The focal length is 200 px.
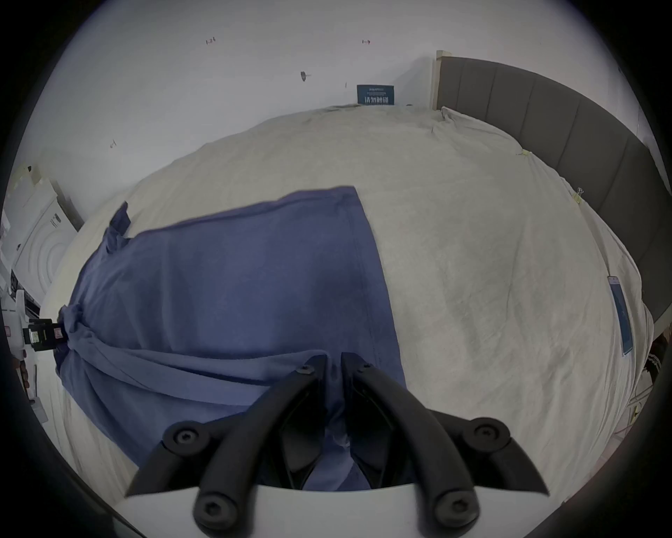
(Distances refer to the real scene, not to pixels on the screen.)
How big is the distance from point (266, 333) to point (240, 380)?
0.136 feet

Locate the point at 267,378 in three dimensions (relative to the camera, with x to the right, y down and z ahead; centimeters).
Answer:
(-4.8, 7.6, 12.0)

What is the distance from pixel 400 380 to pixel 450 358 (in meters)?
0.04

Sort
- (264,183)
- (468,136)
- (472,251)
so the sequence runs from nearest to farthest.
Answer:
(472,251) → (264,183) → (468,136)

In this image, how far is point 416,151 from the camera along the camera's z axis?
30.2 centimetres

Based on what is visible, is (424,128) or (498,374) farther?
(424,128)

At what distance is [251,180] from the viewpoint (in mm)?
280

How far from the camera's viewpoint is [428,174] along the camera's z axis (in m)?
0.25

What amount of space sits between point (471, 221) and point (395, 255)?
11.4 cm

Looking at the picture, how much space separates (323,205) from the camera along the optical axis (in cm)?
21.5

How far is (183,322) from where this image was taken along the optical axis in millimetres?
145

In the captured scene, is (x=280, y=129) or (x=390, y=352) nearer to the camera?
(x=390, y=352)

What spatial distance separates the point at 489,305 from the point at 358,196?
0.18m

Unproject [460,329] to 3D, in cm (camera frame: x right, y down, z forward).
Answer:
(9.7, 4.7, 13.2)

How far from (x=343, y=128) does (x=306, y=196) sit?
0.32 metres

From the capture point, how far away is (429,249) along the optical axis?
0.577ft

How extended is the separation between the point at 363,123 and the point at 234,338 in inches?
21.69

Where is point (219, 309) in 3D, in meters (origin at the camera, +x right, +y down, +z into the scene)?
(-0.102, 0.035, 0.153)

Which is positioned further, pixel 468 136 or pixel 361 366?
pixel 468 136

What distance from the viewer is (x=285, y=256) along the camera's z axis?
0.18 meters

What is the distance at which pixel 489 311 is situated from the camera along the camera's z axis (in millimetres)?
135

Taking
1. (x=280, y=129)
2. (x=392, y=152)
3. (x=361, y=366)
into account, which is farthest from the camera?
(x=280, y=129)

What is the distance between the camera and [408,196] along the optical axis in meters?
0.22
